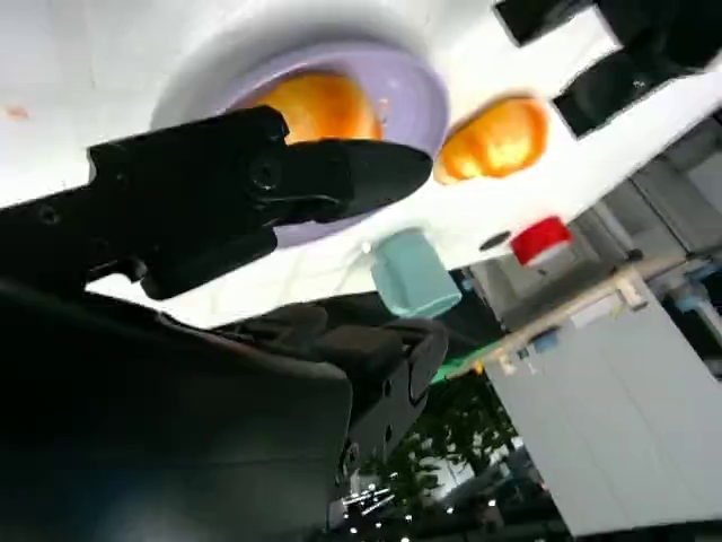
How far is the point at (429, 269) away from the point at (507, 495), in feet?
About 14.3 ft apart.

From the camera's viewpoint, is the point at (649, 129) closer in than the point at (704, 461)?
yes

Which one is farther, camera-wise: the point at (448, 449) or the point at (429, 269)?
Farther: the point at (448, 449)

